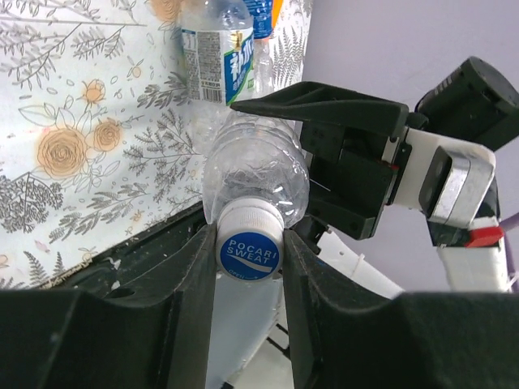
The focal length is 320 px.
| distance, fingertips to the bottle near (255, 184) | 1.1 inches |
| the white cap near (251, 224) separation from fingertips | 0.8 inches |
